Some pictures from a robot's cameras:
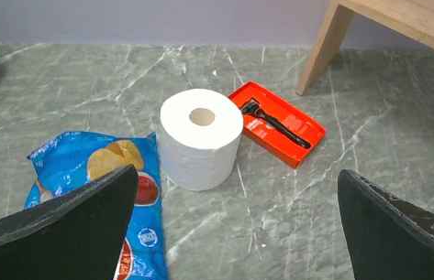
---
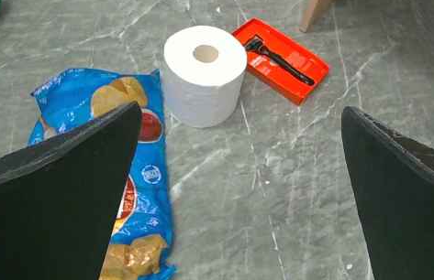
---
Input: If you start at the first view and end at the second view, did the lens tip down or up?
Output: Down
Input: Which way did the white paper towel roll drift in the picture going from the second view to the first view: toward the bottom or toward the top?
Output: Toward the bottom
